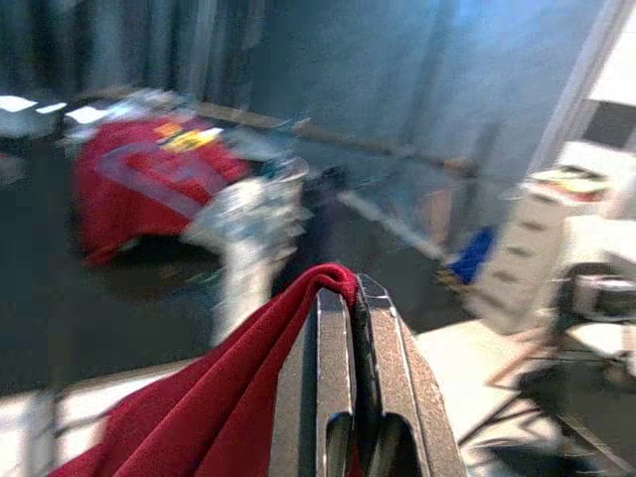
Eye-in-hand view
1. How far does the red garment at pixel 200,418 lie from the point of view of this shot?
Roughly 12.1 cm from the viewpoint.
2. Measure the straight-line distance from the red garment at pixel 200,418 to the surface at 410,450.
It's about 8.0 cm.
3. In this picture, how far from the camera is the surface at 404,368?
Somewhere near 7.4 cm.
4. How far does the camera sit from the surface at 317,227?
I'd say 83.7 cm.
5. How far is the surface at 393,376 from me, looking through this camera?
The depth is 7.2 cm.
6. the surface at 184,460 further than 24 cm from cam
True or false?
false
